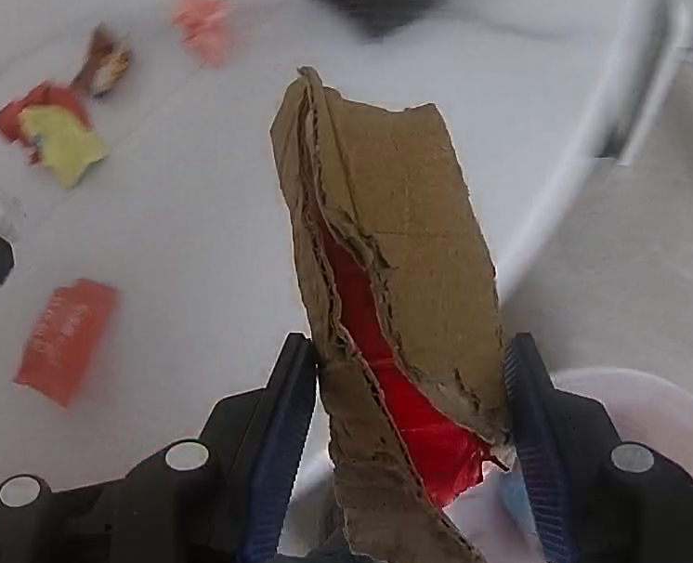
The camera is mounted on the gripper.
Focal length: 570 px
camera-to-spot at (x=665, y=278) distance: 90.8 cm.
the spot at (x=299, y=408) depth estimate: 10.4 cm.
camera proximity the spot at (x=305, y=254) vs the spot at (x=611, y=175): The spot at (x=305, y=254).
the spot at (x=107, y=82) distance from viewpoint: 36.4 cm.
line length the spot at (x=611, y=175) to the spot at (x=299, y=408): 104.2 cm.
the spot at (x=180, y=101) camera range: 35.1 cm.
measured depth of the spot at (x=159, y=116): 35.4 cm.
